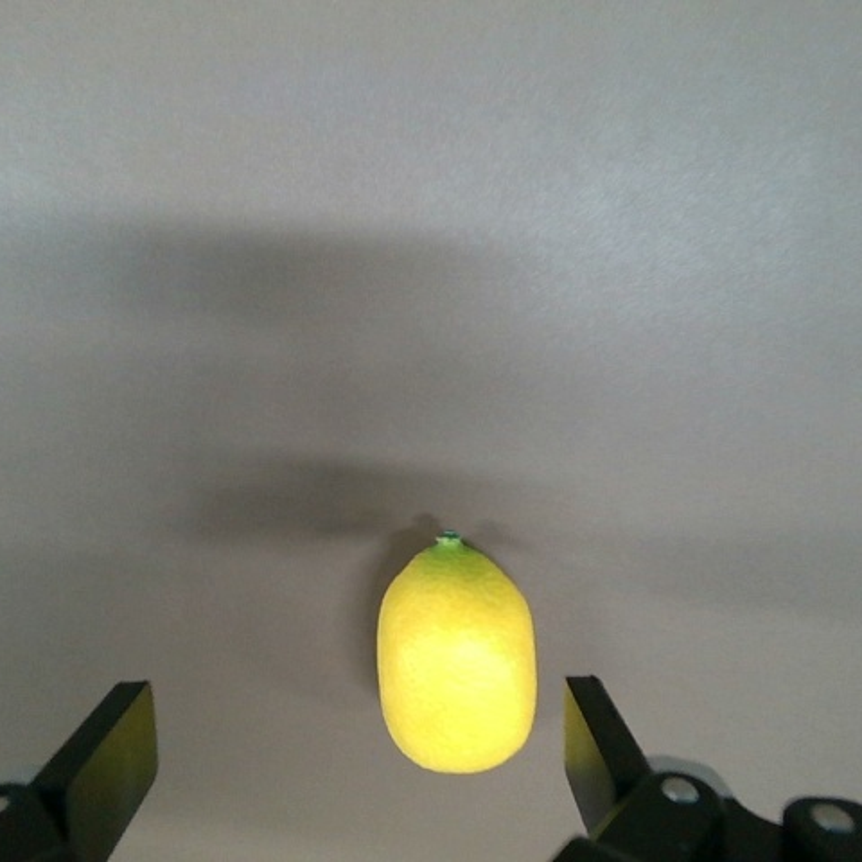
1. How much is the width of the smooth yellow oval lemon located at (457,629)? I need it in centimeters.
5.6 cm
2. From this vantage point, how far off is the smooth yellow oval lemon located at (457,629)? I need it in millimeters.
233 mm
